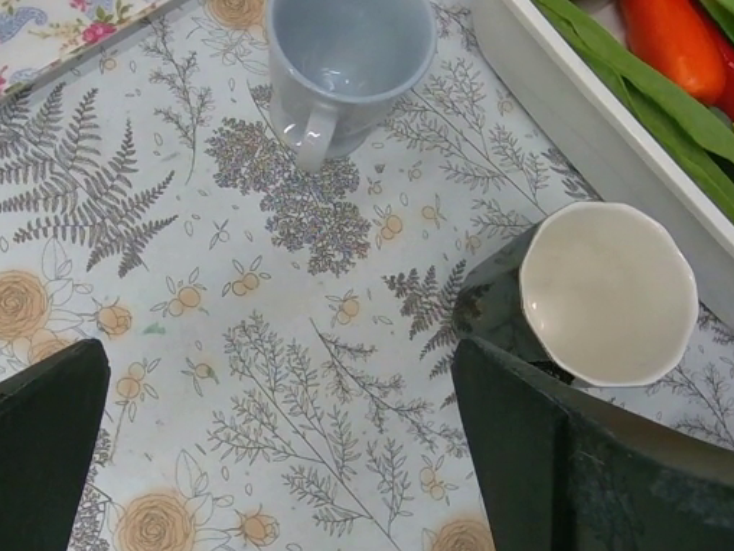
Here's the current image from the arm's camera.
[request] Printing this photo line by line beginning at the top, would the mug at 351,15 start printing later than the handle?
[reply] no
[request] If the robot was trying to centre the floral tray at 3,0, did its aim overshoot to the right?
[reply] yes
